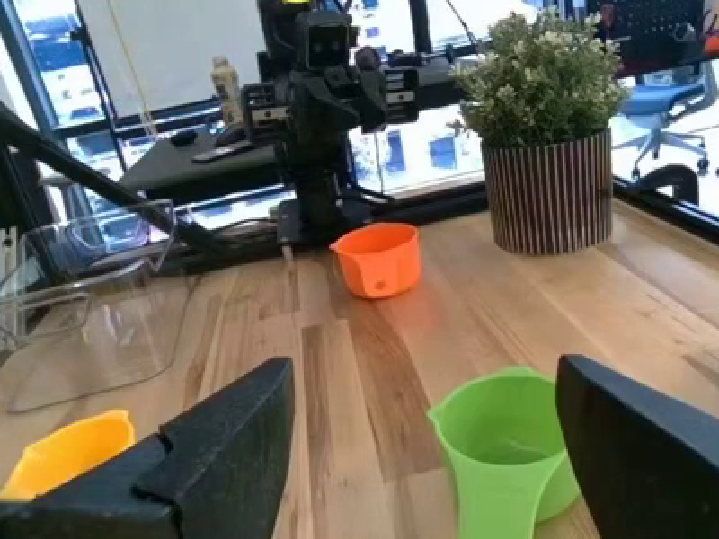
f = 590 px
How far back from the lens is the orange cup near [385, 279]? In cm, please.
Roughly 57.9 cm.
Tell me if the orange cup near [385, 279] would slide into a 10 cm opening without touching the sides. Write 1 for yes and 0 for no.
1
